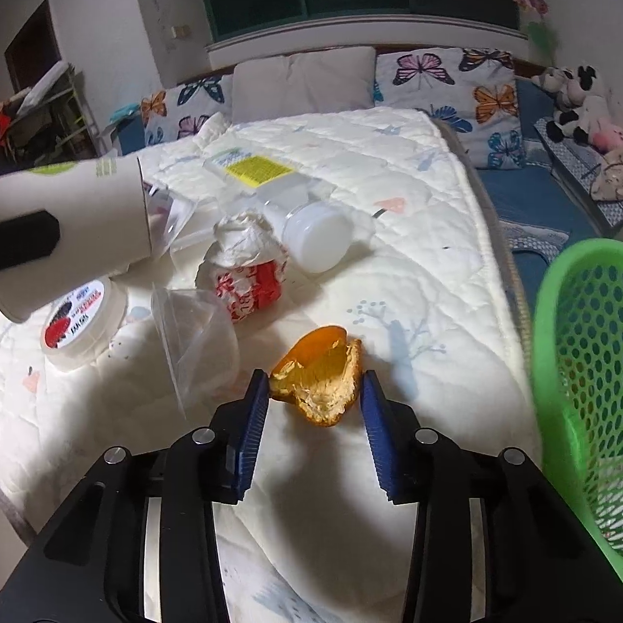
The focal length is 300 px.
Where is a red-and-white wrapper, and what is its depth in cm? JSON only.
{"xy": [244, 265], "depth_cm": 14.4}
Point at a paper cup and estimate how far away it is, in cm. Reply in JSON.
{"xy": [97, 198], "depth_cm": 9.4}
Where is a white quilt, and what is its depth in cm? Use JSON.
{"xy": [315, 544], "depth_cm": 9.5}
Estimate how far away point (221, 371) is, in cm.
12.5
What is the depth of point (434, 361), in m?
0.142
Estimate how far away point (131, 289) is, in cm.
22.3
